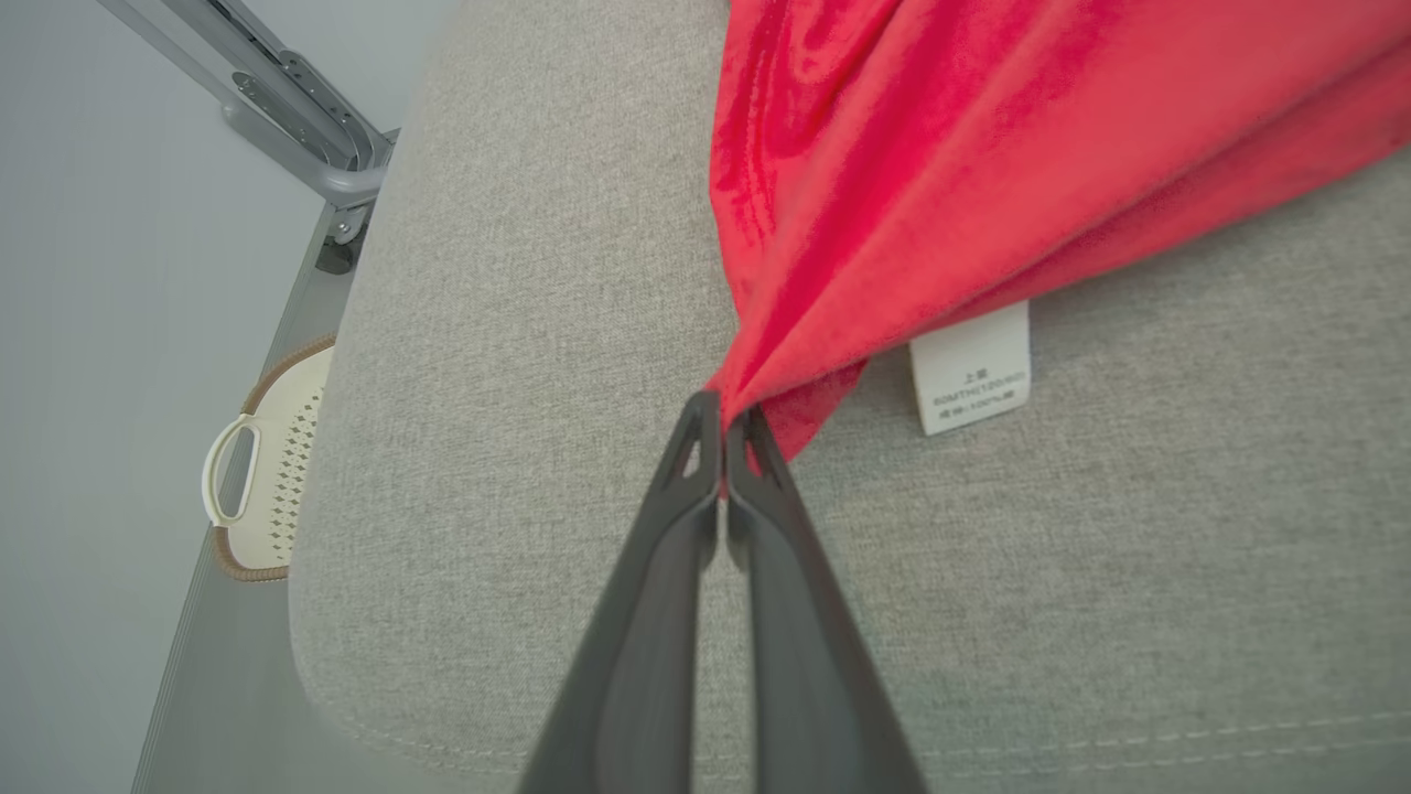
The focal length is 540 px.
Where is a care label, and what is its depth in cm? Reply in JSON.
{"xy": [973, 369], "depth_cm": 12.7}
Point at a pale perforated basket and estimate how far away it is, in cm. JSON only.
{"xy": [270, 463], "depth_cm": 55.3}
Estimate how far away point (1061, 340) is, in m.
0.137
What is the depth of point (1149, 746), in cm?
11.1
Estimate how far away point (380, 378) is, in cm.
21.4
